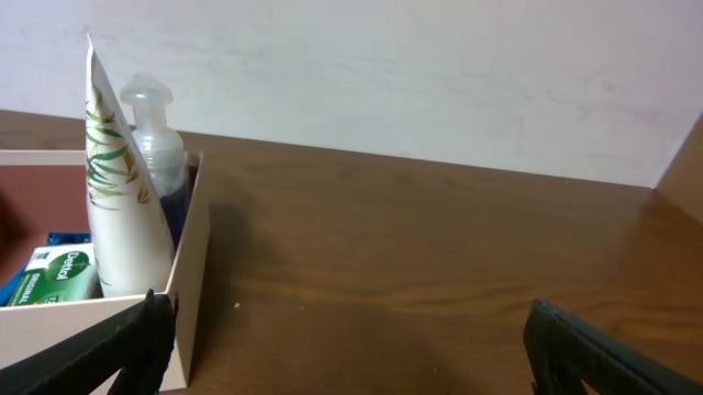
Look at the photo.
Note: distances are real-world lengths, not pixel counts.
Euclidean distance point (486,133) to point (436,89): 11.6cm
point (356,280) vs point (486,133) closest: point (356,280)
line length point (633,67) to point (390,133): 37.3cm
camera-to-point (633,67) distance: 52.8cm
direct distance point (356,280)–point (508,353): 14.5cm
